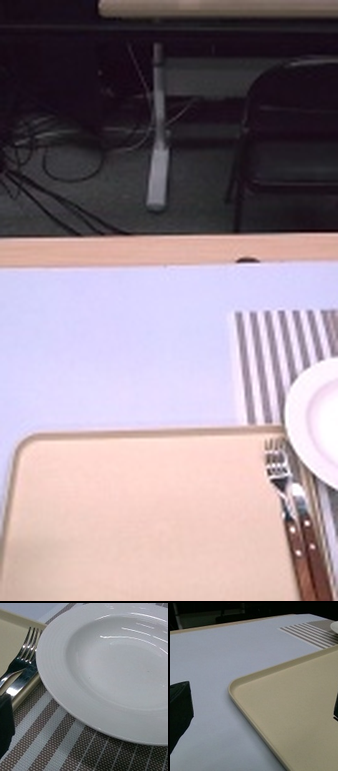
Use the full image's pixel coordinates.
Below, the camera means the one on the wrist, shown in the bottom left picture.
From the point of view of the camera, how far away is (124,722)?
140 millimetres

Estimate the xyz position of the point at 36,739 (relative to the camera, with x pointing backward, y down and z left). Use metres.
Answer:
(-0.159, 0.047, 0.043)

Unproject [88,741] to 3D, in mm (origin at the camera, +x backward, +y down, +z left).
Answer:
(-159, 49, -4)

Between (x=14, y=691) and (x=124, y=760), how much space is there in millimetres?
124

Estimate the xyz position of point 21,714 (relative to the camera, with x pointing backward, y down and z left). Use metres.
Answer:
(-0.175, 0.027, 0.061)

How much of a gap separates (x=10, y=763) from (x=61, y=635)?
5.55 inches

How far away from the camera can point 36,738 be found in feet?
0.52

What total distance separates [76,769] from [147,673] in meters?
0.13

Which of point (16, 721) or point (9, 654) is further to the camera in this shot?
point (9, 654)

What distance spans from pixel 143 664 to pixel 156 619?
73mm

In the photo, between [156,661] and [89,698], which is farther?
[156,661]

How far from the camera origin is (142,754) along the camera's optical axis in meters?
0.15

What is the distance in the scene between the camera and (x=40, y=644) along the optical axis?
189 mm

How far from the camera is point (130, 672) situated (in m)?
0.21

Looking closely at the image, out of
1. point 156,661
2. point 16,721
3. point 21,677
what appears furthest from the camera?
point 156,661

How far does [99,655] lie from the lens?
220mm

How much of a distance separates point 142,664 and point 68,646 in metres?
0.09

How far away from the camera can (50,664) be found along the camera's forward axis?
0.17m

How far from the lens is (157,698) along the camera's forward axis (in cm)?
18.1

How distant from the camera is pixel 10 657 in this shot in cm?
22.1

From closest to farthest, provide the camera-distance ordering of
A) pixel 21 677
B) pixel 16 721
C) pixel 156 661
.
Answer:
pixel 16 721, pixel 21 677, pixel 156 661

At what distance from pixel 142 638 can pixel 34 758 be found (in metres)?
0.20

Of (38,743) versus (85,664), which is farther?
(85,664)
